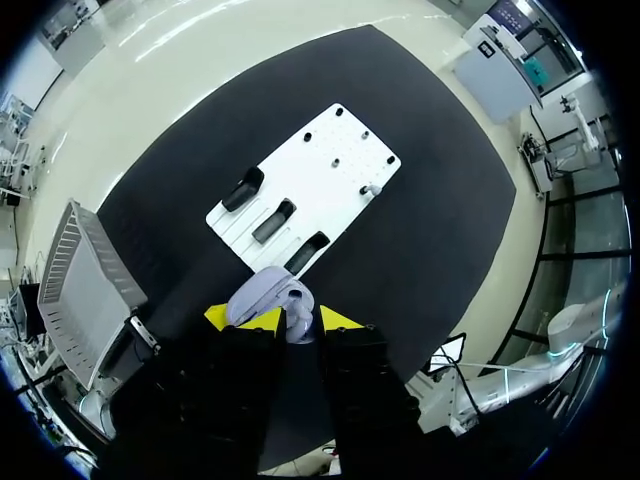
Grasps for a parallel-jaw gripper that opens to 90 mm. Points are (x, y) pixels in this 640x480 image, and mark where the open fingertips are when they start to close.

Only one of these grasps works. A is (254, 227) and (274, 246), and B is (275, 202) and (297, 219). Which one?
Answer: B

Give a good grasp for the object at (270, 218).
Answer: [[265, 212], [287, 229]]

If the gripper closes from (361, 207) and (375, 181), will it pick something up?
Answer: Yes

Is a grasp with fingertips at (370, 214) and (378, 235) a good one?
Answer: No

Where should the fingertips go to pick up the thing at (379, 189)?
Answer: [[359, 203], [376, 182]]

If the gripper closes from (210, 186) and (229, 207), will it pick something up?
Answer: No

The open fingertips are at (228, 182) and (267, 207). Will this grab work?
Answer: Yes

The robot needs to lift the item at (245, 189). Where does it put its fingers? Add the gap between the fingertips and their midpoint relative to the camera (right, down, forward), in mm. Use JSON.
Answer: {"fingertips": [[234, 184], [257, 205]], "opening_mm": 46, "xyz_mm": [-87, -54, 285]}

